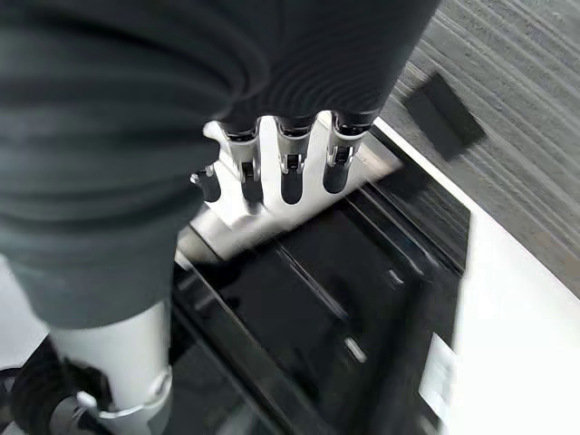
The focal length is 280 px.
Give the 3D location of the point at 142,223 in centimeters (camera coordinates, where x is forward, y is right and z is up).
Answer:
(5.4, -2.5, 0.2)

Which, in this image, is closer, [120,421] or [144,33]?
[144,33]

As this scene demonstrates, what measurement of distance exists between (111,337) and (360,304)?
0.556 ft

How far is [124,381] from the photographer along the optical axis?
0.075 m

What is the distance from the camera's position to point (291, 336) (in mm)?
173

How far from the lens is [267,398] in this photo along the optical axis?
0.153 m

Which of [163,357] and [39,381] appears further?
[39,381]

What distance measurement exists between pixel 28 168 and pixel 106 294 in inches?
1.20

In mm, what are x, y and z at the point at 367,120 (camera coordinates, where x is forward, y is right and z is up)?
(104, 33, 40)

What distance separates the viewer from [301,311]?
184mm

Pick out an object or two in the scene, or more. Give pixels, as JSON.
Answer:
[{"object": "dishwasher", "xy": [317, 271]}]

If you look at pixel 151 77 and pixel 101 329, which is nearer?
pixel 151 77

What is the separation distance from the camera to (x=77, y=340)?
0.071 m

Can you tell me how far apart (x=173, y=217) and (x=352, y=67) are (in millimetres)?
51

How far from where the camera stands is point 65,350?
0.234ft

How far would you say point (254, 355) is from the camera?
162mm

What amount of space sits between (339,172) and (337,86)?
0.275 feet

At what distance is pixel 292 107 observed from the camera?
7.3cm
